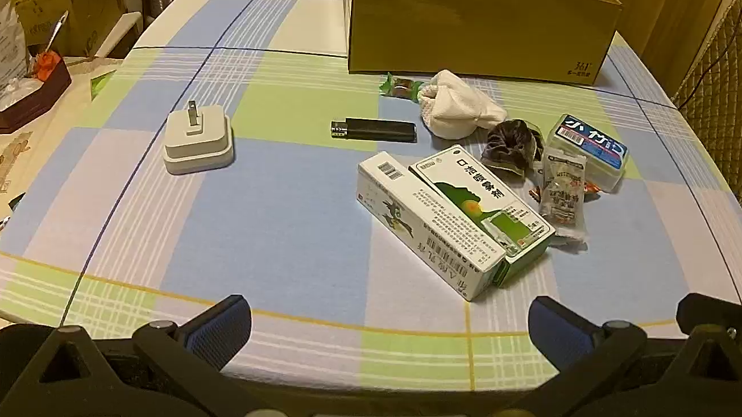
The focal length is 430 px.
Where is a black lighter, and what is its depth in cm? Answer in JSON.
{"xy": [373, 130], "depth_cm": 40.1}
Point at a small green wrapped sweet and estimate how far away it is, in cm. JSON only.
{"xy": [398, 86], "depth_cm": 45.2}
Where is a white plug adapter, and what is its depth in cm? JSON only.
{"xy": [198, 142], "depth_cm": 33.3}
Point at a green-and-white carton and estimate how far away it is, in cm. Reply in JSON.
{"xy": [484, 205], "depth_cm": 31.6}
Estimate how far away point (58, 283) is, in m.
0.25
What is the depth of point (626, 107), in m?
0.52
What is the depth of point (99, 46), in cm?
106.7
